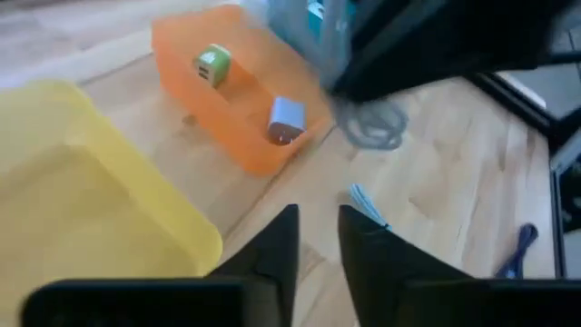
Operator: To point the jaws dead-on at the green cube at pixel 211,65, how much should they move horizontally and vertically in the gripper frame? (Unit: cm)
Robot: 10.6 to the left and 4.9 up
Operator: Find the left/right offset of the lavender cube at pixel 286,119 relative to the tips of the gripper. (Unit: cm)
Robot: 1.9 to the left
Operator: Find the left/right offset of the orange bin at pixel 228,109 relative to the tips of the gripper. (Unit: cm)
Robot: 7.4 to the left
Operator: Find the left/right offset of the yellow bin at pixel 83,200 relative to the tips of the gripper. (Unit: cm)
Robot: 18.6 to the left
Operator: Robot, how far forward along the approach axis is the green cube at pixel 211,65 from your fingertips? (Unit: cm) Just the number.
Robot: 26.1
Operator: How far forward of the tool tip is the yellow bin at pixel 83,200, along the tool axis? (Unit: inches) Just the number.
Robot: 4.8
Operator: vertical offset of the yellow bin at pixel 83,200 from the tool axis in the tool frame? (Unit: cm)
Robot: 5.4 down
